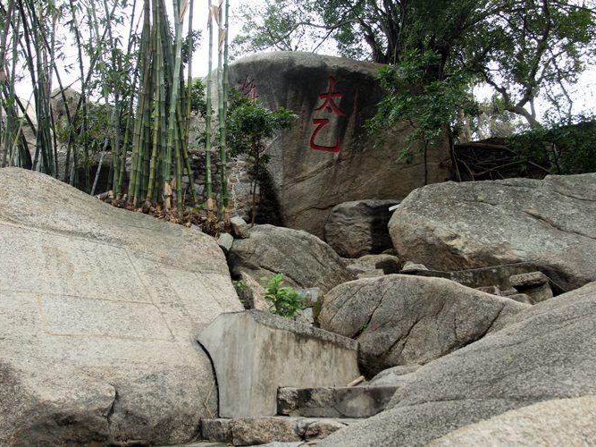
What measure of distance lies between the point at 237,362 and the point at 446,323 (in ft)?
4.99

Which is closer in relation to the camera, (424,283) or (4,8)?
(424,283)

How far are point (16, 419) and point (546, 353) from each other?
1.80 m

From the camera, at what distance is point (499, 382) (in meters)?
1.61

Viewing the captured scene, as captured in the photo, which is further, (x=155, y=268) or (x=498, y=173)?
(x=498, y=173)

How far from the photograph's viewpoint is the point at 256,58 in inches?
367

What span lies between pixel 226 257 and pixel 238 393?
245 cm

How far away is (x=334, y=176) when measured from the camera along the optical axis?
898cm

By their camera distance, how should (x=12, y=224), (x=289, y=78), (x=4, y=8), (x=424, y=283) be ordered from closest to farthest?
(x=12, y=224) < (x=424, y=283) < (x=4, y=8) < (x=289, y=78)

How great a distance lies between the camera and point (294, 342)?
3292 millimetres

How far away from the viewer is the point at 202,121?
9380 millimetres

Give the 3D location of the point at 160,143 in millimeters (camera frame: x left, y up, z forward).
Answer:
(1098, 638, 4853)

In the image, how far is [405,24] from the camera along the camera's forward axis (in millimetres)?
9891

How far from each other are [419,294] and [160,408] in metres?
2.00

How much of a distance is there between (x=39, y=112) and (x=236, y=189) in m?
3.92

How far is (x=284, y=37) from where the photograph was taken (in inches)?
494

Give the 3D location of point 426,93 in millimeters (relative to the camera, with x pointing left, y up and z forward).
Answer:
(-1763, 1782, 8266)

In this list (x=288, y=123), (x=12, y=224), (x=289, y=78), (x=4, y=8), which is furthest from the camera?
(x=289, y=78)

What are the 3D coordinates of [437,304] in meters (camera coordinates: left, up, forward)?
(-0.92, -0.53, 3.98)

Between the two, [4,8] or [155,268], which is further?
[4,8]

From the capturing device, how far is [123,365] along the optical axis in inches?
108

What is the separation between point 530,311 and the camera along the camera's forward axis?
2.61 metres

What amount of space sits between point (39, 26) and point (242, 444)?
4288 mm
